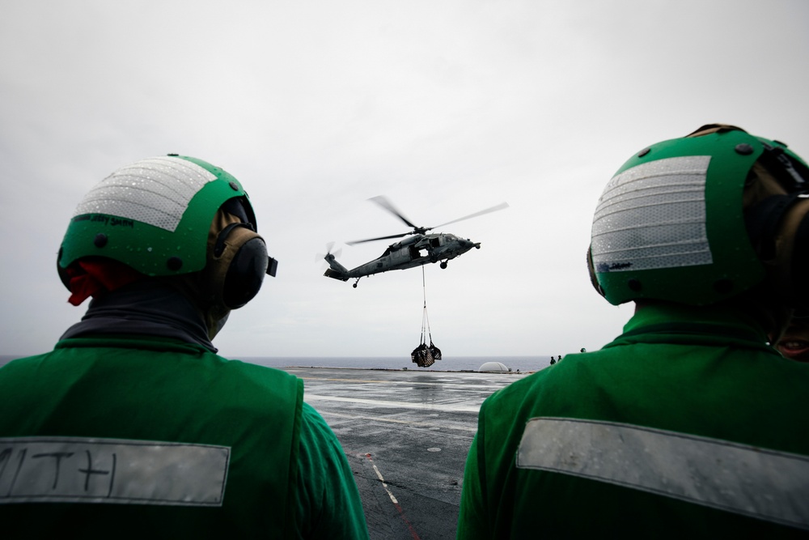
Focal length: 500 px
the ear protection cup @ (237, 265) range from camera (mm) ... 663
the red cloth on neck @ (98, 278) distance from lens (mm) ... 604
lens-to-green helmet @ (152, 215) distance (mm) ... 622
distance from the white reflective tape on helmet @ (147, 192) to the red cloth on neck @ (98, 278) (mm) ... 122
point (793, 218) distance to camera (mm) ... 532
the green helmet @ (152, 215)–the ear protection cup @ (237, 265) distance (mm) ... 119
